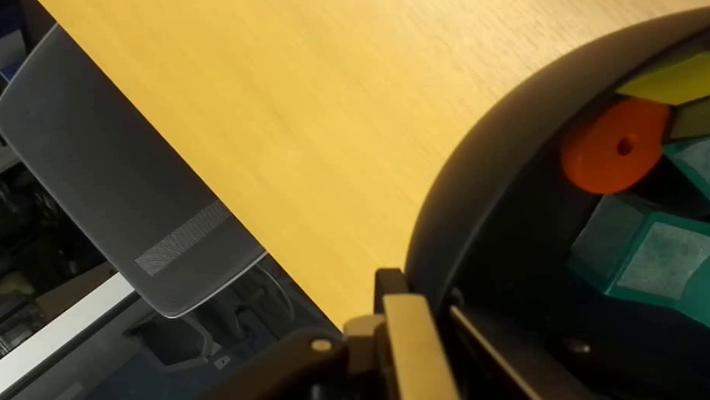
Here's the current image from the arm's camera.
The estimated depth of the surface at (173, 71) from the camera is 69.7 centimeters.
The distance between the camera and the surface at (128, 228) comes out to 106.4 centimeters.
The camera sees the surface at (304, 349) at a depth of 11.5 centimeters.
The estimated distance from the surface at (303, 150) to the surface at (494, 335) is 49.2 centimeters.
